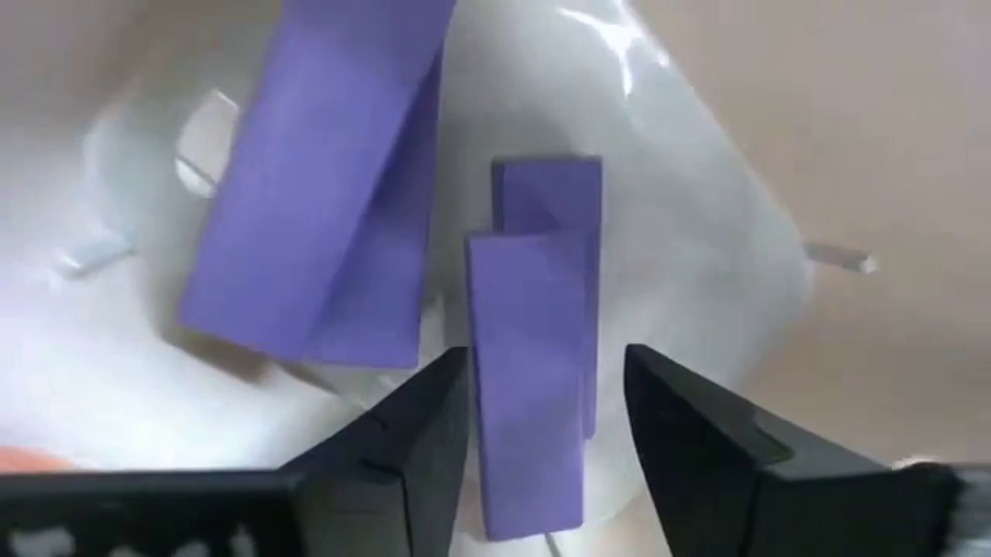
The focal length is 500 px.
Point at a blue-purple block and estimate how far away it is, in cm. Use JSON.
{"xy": [304, 291], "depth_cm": 9.6}
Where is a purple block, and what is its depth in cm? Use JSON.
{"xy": [528, 283], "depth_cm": 10.5}
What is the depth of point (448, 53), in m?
0.120
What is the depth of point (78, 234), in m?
0.112
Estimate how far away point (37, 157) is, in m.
0.107
